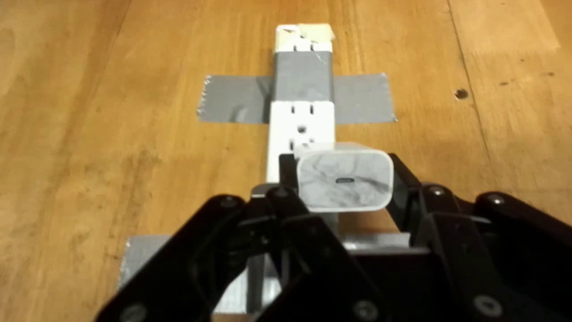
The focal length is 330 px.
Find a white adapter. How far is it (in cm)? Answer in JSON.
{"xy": [345, 199], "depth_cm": 14.9}
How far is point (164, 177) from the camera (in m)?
0.24
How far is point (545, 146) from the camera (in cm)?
24.1
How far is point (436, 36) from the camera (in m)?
0.30
